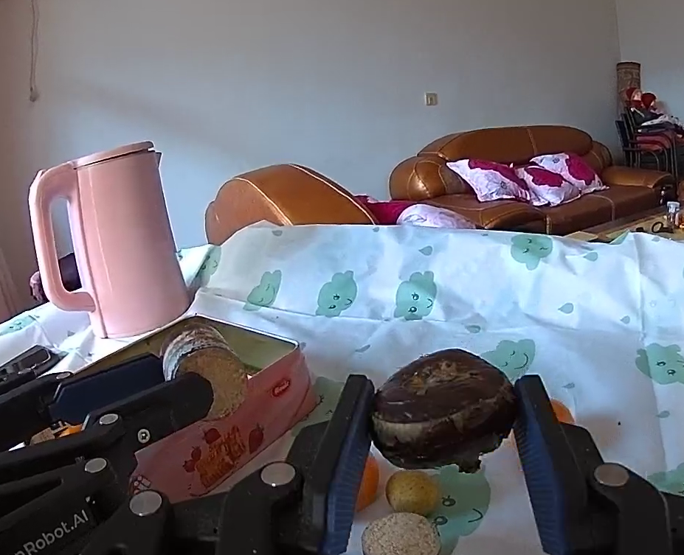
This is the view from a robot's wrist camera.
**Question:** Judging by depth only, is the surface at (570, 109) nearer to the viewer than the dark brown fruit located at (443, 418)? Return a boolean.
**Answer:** False

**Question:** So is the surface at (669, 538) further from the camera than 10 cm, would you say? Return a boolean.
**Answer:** False

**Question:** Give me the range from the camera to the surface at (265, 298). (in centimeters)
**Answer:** Approx. 52.9 cm.

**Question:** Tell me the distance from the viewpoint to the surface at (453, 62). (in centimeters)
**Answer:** Approx. 291.3 cm.

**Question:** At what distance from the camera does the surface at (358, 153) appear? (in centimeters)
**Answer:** Approx. 278.7 cm.

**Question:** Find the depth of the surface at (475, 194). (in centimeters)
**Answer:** Approx. 247.8 cm.

